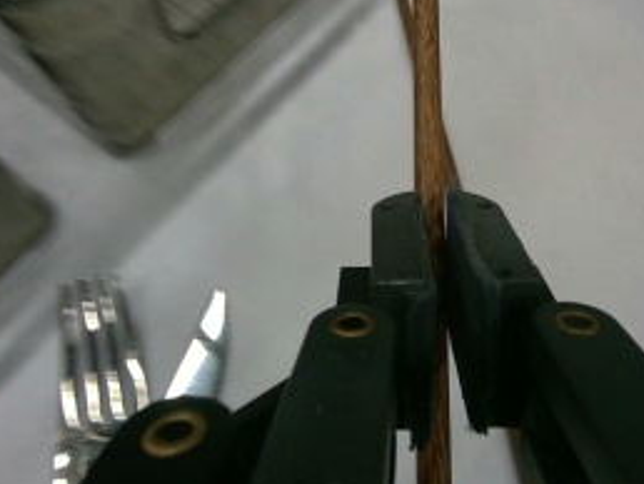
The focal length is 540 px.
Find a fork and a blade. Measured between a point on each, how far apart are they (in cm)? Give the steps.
Fork: pixel (101, 380), depth ≈ 16.0 cm
Blade: pixel (198, 380), depth ≈ 16.3 cm
Offset in the image plane ≈ 2.8 cm
Depth offset = 16.3 − 16.0 = 0.3 cm
Distance = √(offset in the image plane² + depth offset²) = √(2.8² + 0.3²) = 2.8 cm
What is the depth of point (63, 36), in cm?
13.4
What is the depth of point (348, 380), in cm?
6.0
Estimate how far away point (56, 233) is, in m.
0.177
